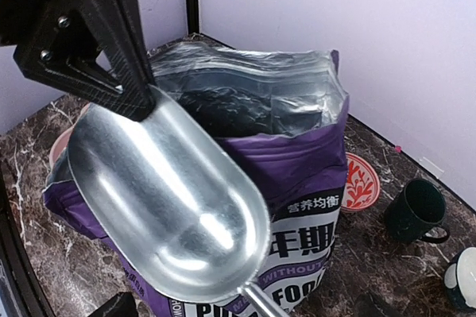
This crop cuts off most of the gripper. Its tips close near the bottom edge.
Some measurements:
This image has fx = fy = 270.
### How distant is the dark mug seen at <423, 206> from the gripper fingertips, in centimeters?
Approximately 44.6 centimeters

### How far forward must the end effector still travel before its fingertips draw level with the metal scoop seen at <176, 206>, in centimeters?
Approximately 3.3 centimeters

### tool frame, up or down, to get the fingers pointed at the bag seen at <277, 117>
Up

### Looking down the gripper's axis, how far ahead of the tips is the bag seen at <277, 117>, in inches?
Approximately 5.6 inches

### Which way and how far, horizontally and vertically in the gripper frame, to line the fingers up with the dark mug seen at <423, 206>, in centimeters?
31.5 centimeters to the right, then 14.1 centimeters down

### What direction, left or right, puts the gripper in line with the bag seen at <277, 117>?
Right

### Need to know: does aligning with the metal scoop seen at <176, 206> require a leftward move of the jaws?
Yep

